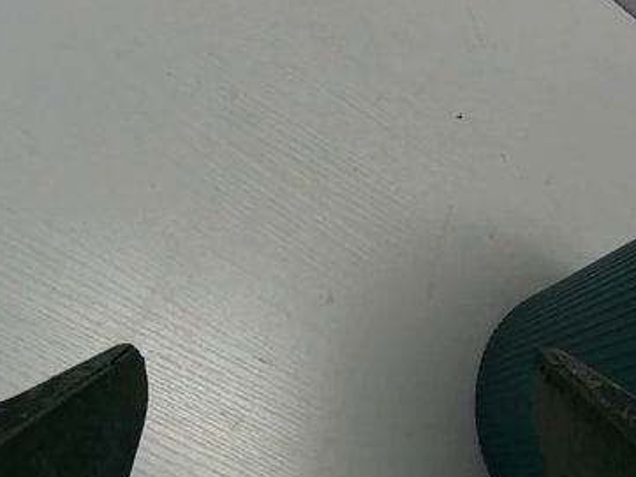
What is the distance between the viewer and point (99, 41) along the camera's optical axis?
0.378 metres

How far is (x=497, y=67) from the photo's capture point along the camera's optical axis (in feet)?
1.573

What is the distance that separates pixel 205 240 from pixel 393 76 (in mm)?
169

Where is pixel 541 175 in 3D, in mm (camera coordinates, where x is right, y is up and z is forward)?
(151, 43, 462)

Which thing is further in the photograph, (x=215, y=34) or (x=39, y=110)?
(x=215, y=34)

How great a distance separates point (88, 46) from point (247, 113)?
3.47 inches

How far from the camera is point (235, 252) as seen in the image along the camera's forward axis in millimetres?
365

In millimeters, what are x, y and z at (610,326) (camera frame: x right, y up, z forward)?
(128, -38, 293)

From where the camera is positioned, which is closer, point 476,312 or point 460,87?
point 476,312

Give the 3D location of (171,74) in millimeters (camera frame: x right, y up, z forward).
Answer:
(-79, 88, 387)

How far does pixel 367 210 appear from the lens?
0.403 meters

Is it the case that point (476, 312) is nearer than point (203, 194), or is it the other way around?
point (203, 194)

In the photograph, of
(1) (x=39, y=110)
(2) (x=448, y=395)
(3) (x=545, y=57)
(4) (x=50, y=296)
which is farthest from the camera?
(3) (x=545, y=57)

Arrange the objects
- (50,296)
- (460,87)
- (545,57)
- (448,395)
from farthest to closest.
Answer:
(545,57) > (460,87) > (448,395) > (50,296)

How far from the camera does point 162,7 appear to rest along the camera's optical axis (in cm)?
39.8

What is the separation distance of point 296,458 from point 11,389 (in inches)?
5.32

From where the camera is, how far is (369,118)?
425 millimetres

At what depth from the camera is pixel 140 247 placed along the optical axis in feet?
1.143

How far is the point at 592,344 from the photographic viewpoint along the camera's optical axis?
0.301 m

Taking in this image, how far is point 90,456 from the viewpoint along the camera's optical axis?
12.0 centimetres

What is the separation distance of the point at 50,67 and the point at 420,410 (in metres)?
0.263

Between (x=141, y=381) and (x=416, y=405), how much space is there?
24.9 centimetres

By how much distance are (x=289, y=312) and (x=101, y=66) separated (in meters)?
0.162
